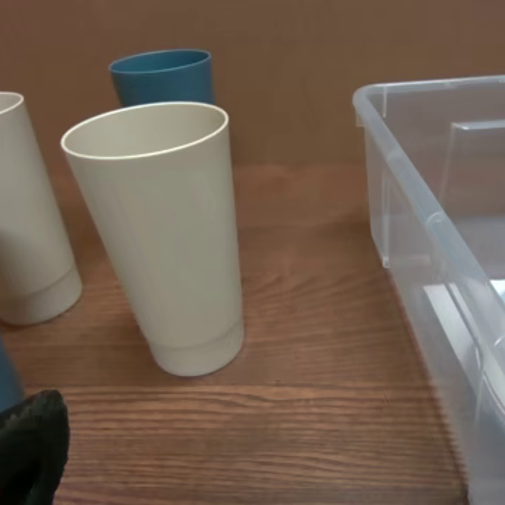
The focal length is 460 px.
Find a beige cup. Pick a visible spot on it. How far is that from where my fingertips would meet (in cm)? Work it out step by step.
Where the fingertips would meet: at (290, 415), depth: about 9.5 cm
Beige cup: at (167, 250), depth: about 24.7 cm
Ahead = object depth - fingertip depth = 24.7 - 9.5 = 15.2 cm
Right of the fingertips: about -6.8 cm
Down from the fingertips: about -3.6 cm
Distance = sqrt(ahead^2 + right^2 + down^2) = sqrt(15.2^2 + (-6.8)^2 + (-3.6)^2) = 17.0 cm
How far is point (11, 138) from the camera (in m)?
0.301
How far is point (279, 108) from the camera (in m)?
0.573
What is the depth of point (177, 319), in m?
0.279
